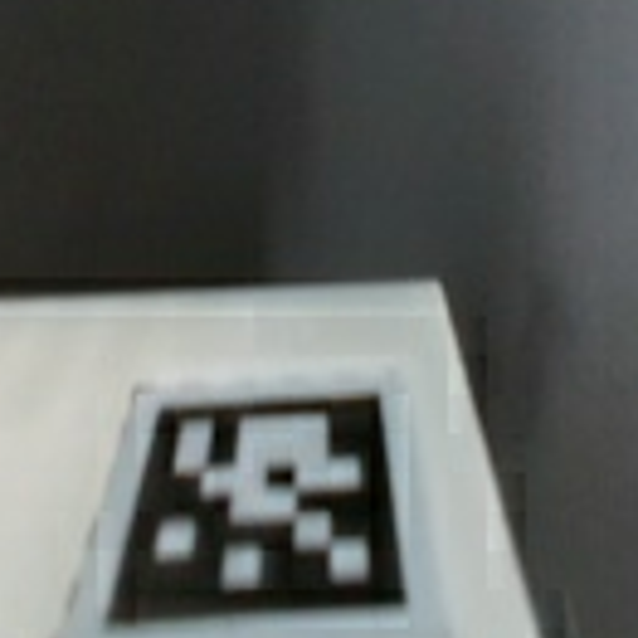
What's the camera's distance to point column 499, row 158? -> 11.0 centimeters
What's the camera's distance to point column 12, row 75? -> 10.2 centimeters
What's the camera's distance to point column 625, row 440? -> 11.9 centimeters
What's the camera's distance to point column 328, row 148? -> 10.8 centimeters
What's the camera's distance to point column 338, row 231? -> 11.0 centimeters
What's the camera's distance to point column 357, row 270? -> 11.1 centimeters
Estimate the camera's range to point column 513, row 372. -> 11.6 centimeters
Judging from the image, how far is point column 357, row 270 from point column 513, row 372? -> 2.6 centimeters
